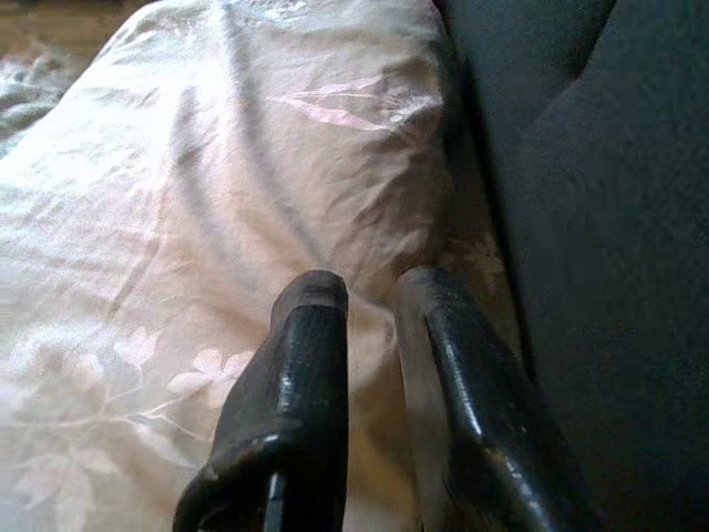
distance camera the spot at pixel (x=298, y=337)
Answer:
~2.6 in
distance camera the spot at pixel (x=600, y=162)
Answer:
~9.6 in
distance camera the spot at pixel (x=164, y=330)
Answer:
~9.8 in
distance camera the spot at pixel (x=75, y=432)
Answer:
~9.0 in
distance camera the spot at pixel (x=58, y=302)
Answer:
~10.5 in
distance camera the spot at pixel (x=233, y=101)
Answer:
~13.8 in
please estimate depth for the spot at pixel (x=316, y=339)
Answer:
~2.6 in
